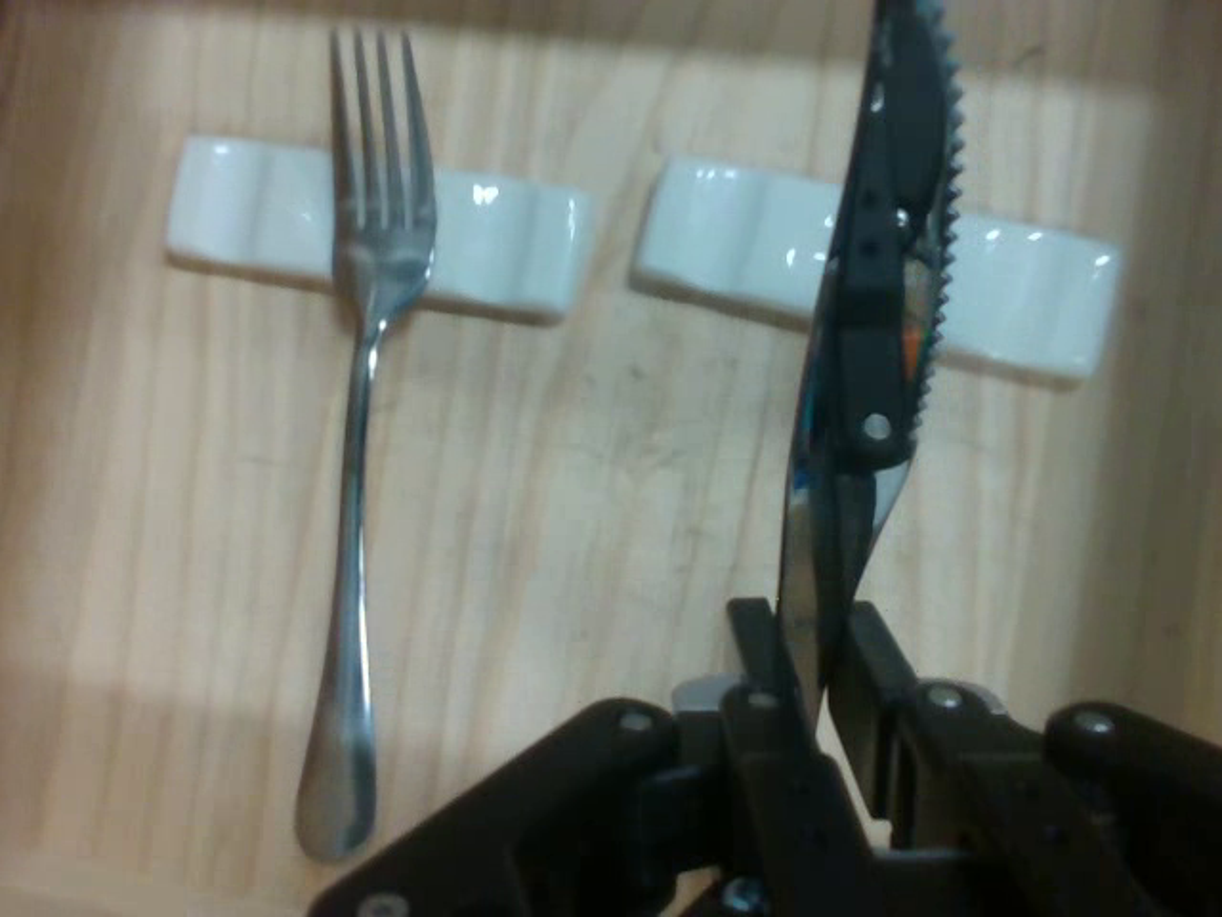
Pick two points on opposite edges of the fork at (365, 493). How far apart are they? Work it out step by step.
True size: about 21.5 cm
Endpoints: (349, 856), (387, 45)
Size in the image = sqrt((387 - 349)^2 + (856 - 45)^2) = 812 px
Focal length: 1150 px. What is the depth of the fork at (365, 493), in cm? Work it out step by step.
Distance = focal length * true size / size in the image = 1150 * 21.5 / 812 = 30.4 cm
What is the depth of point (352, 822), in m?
0.299
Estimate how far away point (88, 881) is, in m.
0.305
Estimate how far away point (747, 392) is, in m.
0.294
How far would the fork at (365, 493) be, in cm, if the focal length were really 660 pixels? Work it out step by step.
Distance = focal length * true size / size in the image = 660 * 21.5 / 812 = 17.5 cm
